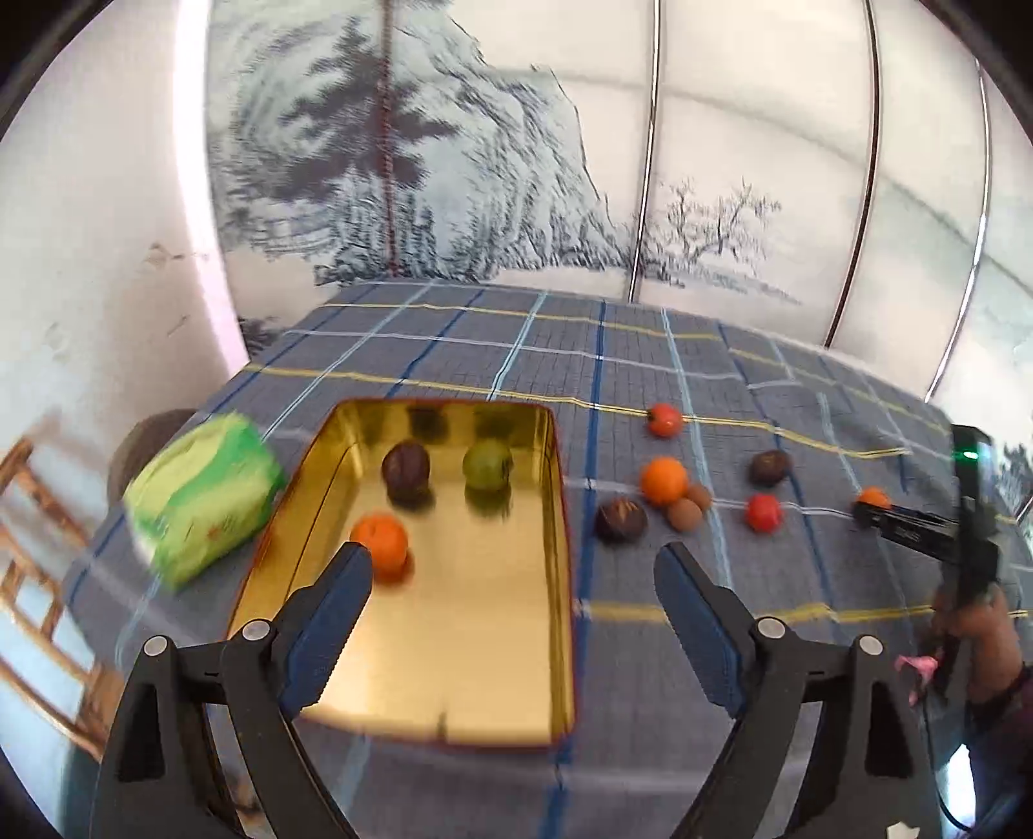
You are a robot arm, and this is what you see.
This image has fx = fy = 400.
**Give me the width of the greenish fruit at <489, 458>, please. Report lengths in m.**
Something like 0.04 m.

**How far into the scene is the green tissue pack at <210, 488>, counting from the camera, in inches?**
Around 9 in.

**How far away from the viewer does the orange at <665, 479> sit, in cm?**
28 cm, roughly.

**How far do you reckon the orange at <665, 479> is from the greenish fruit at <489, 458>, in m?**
0.13 m

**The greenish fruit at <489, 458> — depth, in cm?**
About 28 cm from the camera.

